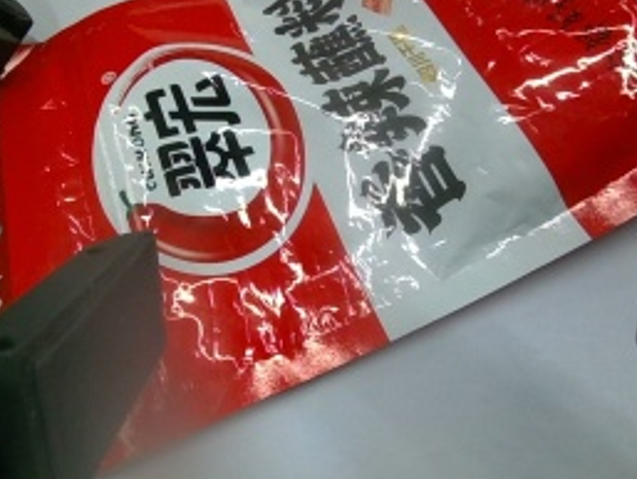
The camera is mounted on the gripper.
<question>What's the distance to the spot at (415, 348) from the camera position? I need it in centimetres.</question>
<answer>Around 13.9cm.</answer>
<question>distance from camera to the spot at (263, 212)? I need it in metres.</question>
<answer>Around 0.153m.</answer>
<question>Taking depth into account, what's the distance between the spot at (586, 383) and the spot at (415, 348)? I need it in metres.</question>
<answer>approx 0.042m</answer>
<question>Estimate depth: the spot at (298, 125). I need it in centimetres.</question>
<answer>It's about 16.4cm away.</answer>
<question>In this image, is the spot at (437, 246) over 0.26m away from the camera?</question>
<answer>no</answer>
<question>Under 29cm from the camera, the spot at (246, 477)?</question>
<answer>yes</answer>
